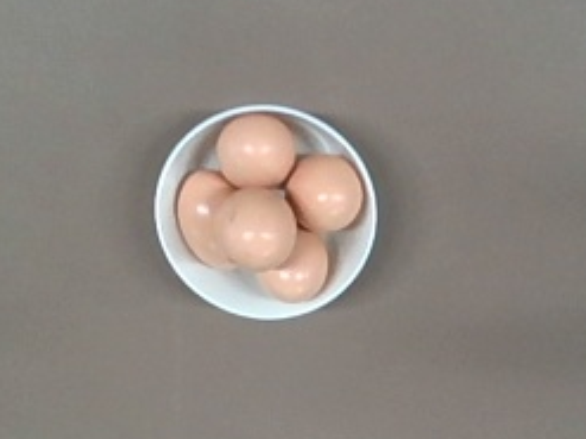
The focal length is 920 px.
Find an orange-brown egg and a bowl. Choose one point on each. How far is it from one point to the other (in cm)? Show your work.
Orange-brown egg: at (326, 191), depth ≈ 48.4 cm
Bowl: at (236, 293), depth ≈ 52.2 cm
Offset across the image ≈ 7.4 cm
Depth offset = 52.2 - 48.4 = 3.8 cm
Total distance = sqrt(offset across the image^2 + depth offset^2) = sqrt(7.4^2 + 3.8^2) = 8.3 cm
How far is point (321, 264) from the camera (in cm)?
50.5
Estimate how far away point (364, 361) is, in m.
0.574
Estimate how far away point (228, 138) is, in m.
0.482
